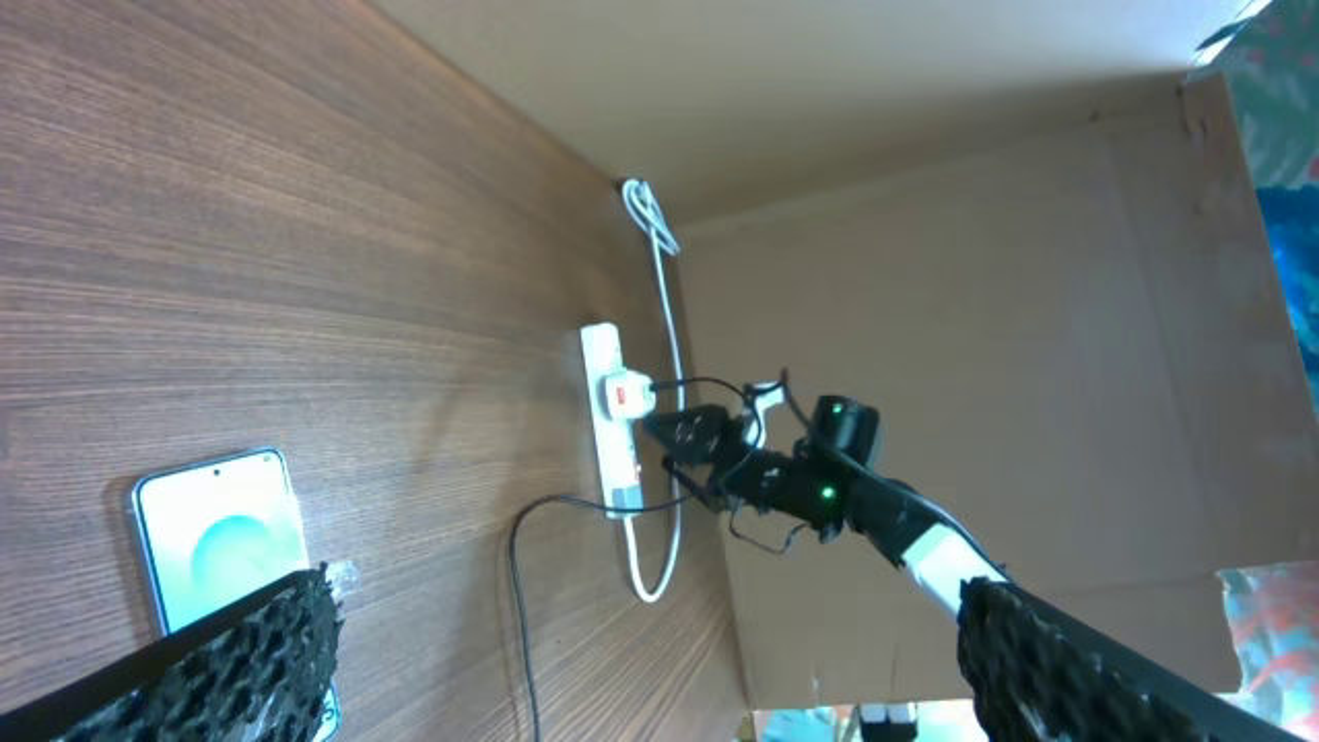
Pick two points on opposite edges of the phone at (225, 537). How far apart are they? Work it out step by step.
Actual span ≈ 6.8 cm
Endpoints: (145, 557), (300, 520)
Span in pixels = √((300 - 145)² + (557 - 520)²) = 159 px
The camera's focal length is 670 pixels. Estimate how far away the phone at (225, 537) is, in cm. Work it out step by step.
Distance from the camera = focal length × actual span / span in pixels = 670 × 6.8 / 159 = 28.7 cm
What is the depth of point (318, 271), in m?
0.382
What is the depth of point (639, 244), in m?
0.934
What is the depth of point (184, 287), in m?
0.306
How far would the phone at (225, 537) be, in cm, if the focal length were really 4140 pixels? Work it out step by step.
Distance from the camera = focal length × actual span / span in pixels = 4140 × 6.8 / 159 = 177.1 cm
